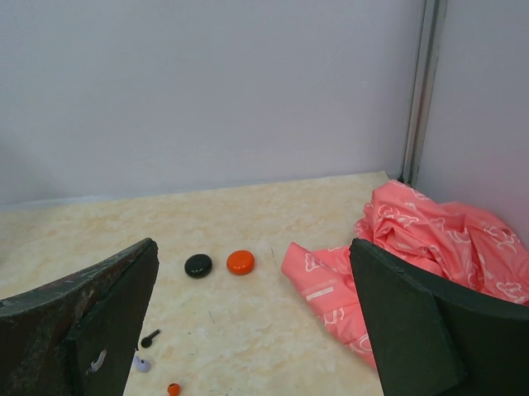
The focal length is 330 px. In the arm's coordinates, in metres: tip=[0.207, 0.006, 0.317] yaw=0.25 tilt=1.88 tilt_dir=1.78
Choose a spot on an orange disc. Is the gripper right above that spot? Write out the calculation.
Orange disc: at (241, 260)
Spot straight below the gripper: below the image
Gap right in the image ≈ -0.064 m
Gap up in the image ≈ 0.299 m
Image right, in the arm's axes = (cos(yaw), sin(yaw)) = (cos(0.25), sin(0.25)) = (0.969, 0.247)
Image up, in the arm's axes = (-sin(yaw), cos(yaw)) = (-0.247, 0.969)
Move = gap right × image right + gap up × image up = -0.064 × (0.969, 0.247) + 0.299 × (-0.247, 0.969) = (-0.136, 0.274) m
New position = tip + move = (0.207, 0.006) + (-0.136, 0.274) = (0.071, 0.280) m
Length of the move = √((-0.136)² + 0.274²) = 0.306 m
Lined up (within 0.02 m)? 0.306 ≥ 0.02, so no
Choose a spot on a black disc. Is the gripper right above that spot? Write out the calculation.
Black disc: at (199, 264)
Spot straight below the gripper: below the image
Gap right in the image ≈ -0.138 m
Gap up in the image ≈ 0.300 m
Image right, in the arm's axes = (cos(yaw), sin(yaw)) = (cos(0.25), sin(0.25)) = (0.969, 0.247)
Image up, in the arm's axes = (-sin(yaw), cos(yaw)) = (-0.247, 0.969)
Move = gap right × image right + gap up × image up = -0.138 × (0.969, 0.247) + 0.300 × (-0.247, 0.969) = (-0.208, 0.257) m
New position = tip + move = (0.207, 0.006) + (-0.208, 0.257) = (-0.001, 0.263) m
Length of the move = √((-0.208)² + 0.257²) = 0.331 m
Lined up (within 0.02 m)? 0.331 ≥ 0.02, so no
